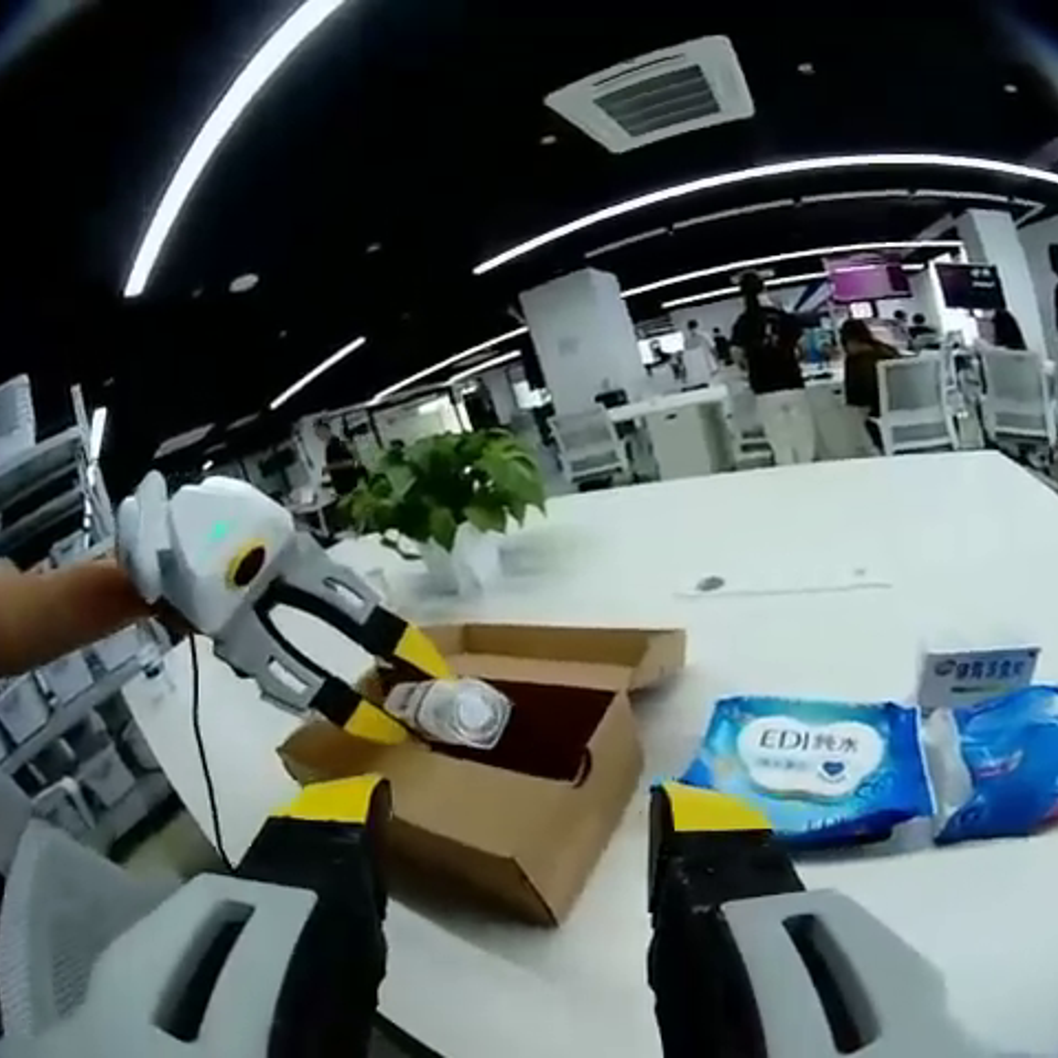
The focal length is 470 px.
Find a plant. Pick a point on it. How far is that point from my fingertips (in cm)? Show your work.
Where the fingertips would meet: pixel (558, 756), depth ~ 12.8 cm
Plant: pixel (441, 483), depth ~ 77.1 cm
Ahead = object depth - fingertip depth = 77.1 - 12.8 = 64.3 cm
Right of the fingertips ~ -14.1 cm
Down from the fingertips ~ -19.5 cm
Distance = sqrt(ahead**2 + right**2 + down**2) = sqrt(64.3**2 + (-14.1)**2 + (-19.5)**2) = 68.7 cm
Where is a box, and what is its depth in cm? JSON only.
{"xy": [514, 821], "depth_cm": 24.2}
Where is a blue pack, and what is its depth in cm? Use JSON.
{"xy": [834, 770], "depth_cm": 23.6}
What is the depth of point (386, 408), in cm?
570.7
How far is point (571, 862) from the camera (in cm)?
24.9
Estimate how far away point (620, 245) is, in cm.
443.4
